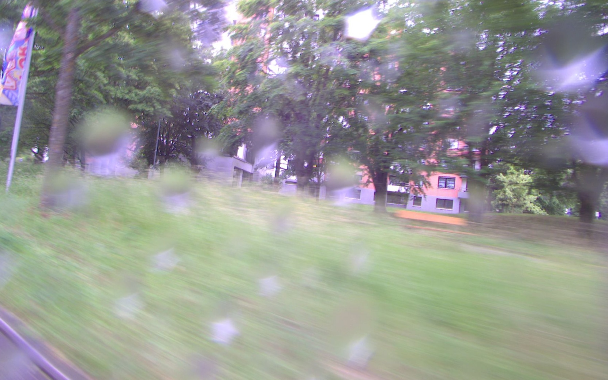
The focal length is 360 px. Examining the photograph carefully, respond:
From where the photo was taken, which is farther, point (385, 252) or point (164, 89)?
point (164, 89)

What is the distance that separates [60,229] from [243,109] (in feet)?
47.5

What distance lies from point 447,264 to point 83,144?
29.1m

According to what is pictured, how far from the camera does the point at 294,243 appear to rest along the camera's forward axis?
205 inches

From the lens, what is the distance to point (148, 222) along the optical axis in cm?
707

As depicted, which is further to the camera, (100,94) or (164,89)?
(100,94)

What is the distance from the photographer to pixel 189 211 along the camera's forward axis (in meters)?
7.57

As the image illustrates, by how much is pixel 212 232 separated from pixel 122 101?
20897 millimetres

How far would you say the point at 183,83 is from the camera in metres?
8.13

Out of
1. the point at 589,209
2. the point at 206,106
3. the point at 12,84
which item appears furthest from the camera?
the point at 206,106

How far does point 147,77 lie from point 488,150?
54.8 ft

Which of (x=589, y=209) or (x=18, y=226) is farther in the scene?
(x=589, y=209)

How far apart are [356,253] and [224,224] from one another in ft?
8.91

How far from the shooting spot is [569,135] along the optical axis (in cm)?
1467

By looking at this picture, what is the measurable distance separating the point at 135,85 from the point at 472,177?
20016mm

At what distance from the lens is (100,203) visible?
318 inches

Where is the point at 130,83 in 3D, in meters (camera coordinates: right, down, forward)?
(-11.41, -6.72, 23.21)

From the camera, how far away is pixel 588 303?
394 centimetres

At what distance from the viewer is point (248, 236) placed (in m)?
6.09

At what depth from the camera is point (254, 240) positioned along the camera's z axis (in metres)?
5.56

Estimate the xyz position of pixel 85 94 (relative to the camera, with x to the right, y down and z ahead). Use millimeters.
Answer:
(-9942, -4182, 15980)

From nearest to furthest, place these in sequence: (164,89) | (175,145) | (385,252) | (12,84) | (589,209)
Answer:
(385,252)
(164,89)
(12,84)
(589,209)
(175,145)

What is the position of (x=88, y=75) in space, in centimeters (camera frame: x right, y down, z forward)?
(-1079, -552, 1756)
